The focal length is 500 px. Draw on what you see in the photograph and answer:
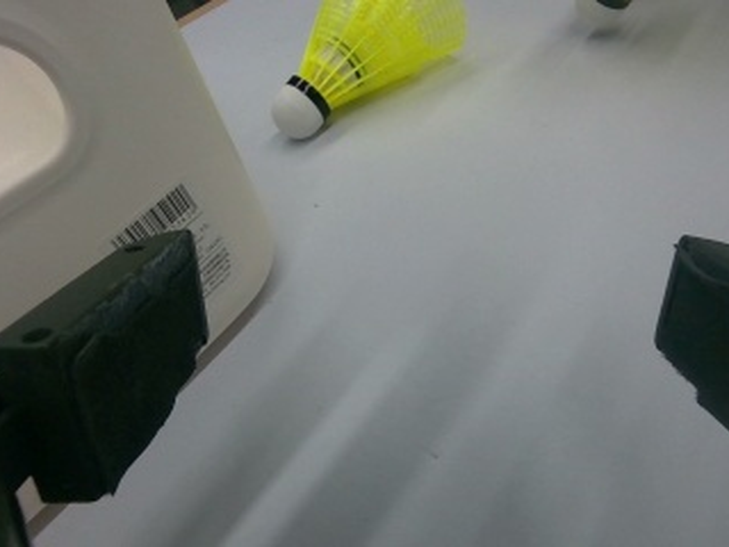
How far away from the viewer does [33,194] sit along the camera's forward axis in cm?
11.0

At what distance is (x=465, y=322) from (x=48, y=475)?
119mm

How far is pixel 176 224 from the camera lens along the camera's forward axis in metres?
0.141

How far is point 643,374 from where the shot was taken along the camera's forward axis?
0.132 m

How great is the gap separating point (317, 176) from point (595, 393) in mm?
157

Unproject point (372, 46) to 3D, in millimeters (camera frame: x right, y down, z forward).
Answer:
(4, -115, 250)

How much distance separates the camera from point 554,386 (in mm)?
137

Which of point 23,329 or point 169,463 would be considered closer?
point 23,329

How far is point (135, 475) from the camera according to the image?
15.4 centimetres

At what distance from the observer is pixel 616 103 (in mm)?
217

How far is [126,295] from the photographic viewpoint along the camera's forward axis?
7.6 cm

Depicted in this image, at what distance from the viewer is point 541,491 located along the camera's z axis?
4.71 inches

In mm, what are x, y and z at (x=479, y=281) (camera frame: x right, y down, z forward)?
(40, 3, 169)

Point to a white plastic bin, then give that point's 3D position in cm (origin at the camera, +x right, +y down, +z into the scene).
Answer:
(53, 172), at (-6.7, -2.2, 11.1)

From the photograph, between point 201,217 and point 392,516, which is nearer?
point 392,516

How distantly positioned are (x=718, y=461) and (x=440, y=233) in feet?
0.370

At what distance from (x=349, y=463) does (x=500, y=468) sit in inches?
1.62

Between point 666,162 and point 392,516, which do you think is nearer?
point 392,516
